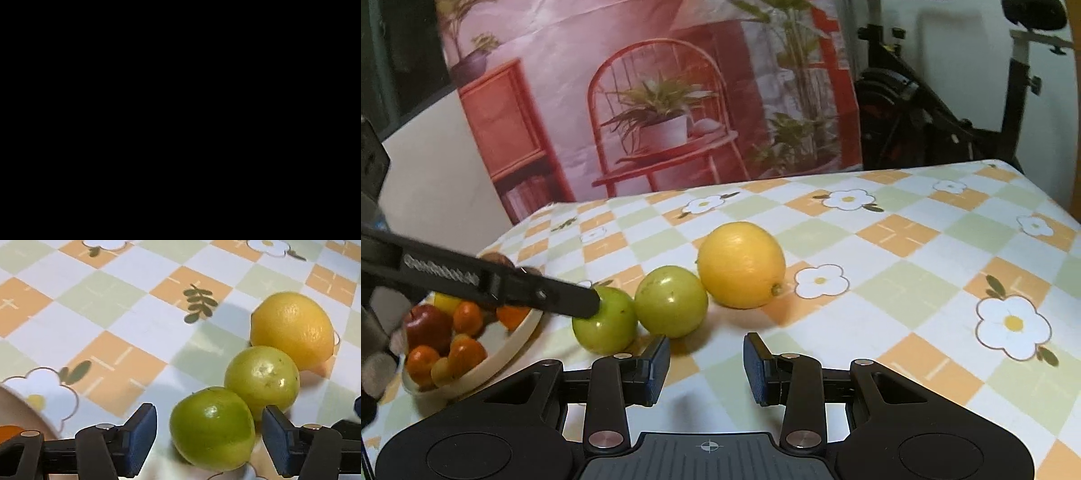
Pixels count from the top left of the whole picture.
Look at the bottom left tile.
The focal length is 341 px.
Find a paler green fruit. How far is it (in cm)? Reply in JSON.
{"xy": [262, 381], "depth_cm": 19.3}
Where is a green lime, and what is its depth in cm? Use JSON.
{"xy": [212, 435], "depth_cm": 16.5}
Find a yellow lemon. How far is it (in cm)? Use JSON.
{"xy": [292, 331], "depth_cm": 22.1}
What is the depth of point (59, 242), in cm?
31.4
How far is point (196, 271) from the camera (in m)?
0.32
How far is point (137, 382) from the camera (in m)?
0.22
